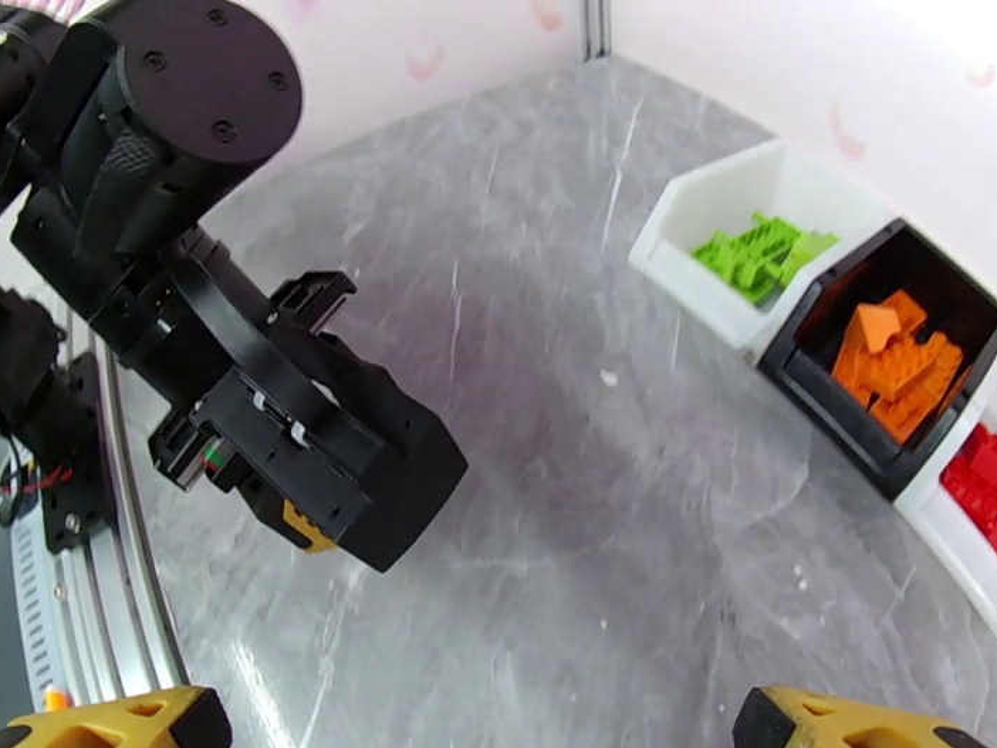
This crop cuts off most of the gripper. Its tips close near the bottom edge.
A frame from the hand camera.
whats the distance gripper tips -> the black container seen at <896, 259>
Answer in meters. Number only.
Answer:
0.440
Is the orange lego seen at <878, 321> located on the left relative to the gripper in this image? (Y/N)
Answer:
N.
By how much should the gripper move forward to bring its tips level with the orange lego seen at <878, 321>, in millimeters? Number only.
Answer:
254
